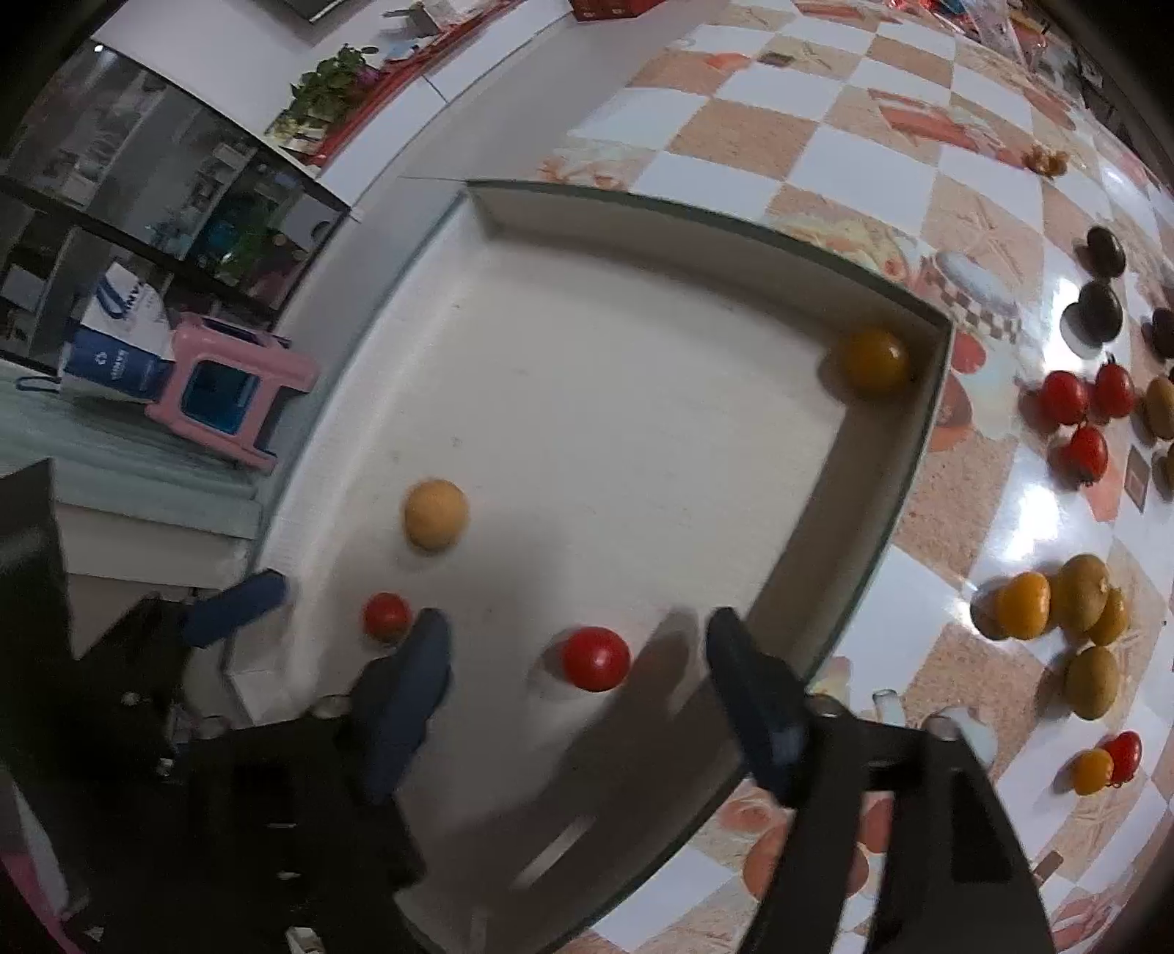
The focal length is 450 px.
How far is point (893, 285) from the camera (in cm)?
9.9
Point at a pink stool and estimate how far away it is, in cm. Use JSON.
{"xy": [202, 385], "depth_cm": 99.1}
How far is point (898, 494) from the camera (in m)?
0.096
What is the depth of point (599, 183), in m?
0.186
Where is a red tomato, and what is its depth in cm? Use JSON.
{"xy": [596, 660], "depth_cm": 12.6}
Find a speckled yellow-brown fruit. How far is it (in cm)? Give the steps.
Pixel: (434, 505)
Edges: (435, 479), (435, 552)
Apparent span = 552 − 479 = 73 px
True span ≈ 2.6 cm
Distance from the camera = focal length × true span / apparent span = 450 × 2.6 / 73 = 16.0 cm
